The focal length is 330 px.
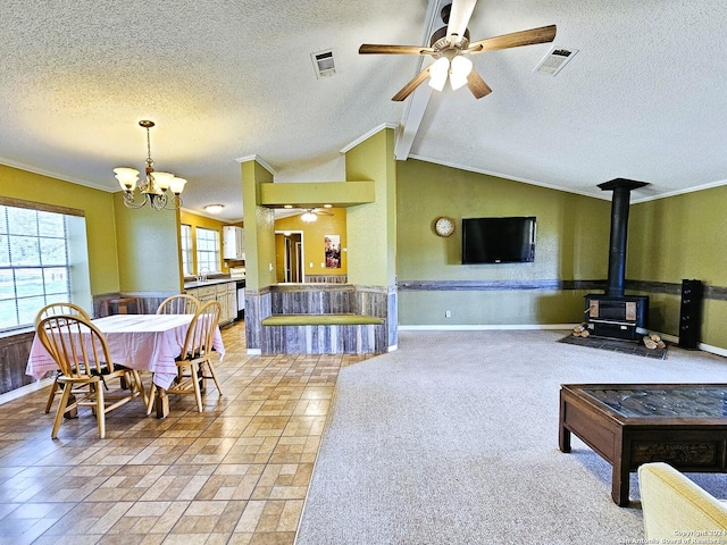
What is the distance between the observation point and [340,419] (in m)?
2.79

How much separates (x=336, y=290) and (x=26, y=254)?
376cm

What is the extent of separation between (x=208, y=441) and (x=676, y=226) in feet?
22.1

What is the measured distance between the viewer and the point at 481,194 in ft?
19.6

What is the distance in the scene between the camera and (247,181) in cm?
469

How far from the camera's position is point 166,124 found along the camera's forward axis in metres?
3.30

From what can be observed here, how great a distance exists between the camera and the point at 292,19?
7.54 ft

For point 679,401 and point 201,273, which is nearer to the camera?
point 679,401

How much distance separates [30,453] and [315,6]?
3.70 metres

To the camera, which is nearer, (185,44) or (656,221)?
(185,44)

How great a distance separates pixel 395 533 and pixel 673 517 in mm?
1174

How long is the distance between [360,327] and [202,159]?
3112 millimetres

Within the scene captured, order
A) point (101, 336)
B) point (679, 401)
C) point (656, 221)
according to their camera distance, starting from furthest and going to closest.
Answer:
1. point (656, 221)
2. point (101, 336)
3. point (679, 401)

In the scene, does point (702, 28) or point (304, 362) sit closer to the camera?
point (702, 28)

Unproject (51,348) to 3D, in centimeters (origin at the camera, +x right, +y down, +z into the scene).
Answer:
(-236, 57, 249)

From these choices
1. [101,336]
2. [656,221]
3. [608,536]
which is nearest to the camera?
[608,536]

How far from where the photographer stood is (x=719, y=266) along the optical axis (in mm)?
4410

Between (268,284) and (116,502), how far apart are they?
11.2 ft

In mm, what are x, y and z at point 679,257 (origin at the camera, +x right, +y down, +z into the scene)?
(4769, -231, 4949)

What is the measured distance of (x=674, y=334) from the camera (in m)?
5.09

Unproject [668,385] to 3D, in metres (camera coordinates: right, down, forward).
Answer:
(2.16, 0.80, 2.32)

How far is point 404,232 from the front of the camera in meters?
6.09

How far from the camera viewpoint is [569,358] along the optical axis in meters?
4.36
